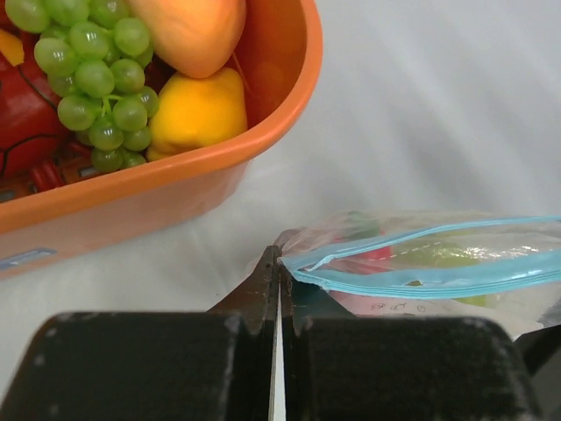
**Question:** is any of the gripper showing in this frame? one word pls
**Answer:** Yes

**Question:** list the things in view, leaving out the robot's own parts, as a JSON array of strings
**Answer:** ["orange tub", "bunch of green grapes", "yellow fruit or vegetable", "peach-orange fruit or vegetable", "red object", "clear bag with blue zip seal"]

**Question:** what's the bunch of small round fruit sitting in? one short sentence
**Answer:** The grapes are in the orange tub.

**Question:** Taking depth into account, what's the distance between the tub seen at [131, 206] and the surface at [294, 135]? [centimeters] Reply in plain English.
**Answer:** The straight-line distance between the tub seen at [131, 206] and the surface at [294, 135] is 18.6 cm.

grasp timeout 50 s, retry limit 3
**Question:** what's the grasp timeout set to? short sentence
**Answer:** The grasp timeout is 50 s.

